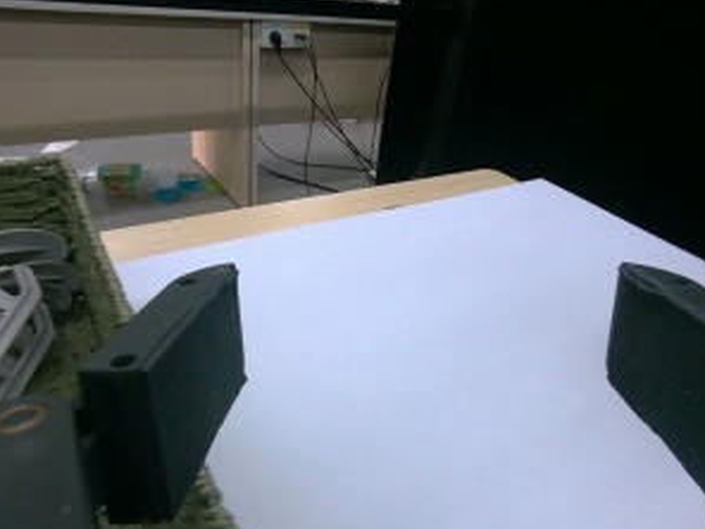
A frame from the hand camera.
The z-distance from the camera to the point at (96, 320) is 34.0 centimetres.
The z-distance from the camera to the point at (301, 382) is 35.6 centimetres.
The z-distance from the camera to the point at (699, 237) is 100.3 centimetres.
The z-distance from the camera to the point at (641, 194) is 110.0 centimetres.
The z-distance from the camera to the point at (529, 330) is 43.2 centimetres.
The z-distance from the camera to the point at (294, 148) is 236.6 centimetres.
